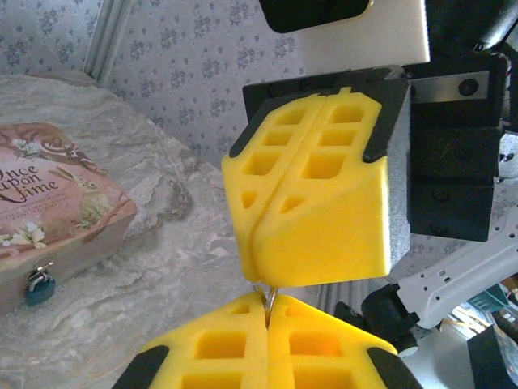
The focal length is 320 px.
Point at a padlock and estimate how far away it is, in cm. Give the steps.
Pixel: (38, 284)
Edges: (27, 284), (55, 284)
Size in the image = 55 − 27 = 28 px
Physical size ≈ 2.5 cm
Depth = focal length × physical size / size in the image = 320 × 2.5 / 28 = 28.6 cm
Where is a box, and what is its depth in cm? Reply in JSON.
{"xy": [65, 203], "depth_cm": 33.8}
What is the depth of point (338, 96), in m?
0.105
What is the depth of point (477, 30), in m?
0.154
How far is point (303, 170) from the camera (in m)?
0.085
